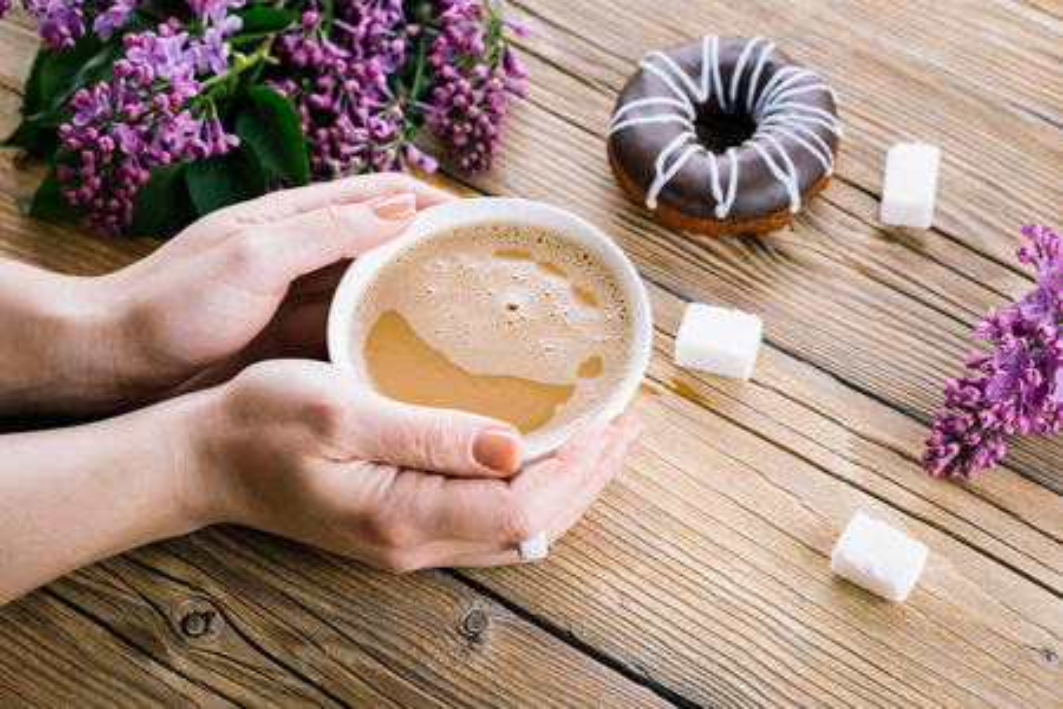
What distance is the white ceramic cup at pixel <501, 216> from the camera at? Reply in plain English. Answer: Looking through the camera, the white ceramic cup at pixel <501, 216> is about 52.6 centimetres away.
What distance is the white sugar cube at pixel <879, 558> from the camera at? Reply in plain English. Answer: Looking through the camera, the white sugar cube at pixel <879, 558> is about 51.3 centimetres away.
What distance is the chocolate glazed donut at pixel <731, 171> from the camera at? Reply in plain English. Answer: Looking through the camera, the chocolate glazed donut at pixel <731, 171> is about 58.4 centimetres away.
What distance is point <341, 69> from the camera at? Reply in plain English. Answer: Looking through the camera, point <341, 69> is about 57.9 centimetres away.
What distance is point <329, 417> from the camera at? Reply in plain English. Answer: Looking through the camera, point <329, 417> is about 47.5 centimetres away.
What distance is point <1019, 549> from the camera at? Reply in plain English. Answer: Looking through the camera, point <1019, 549> is about 53.2 centimetres away.
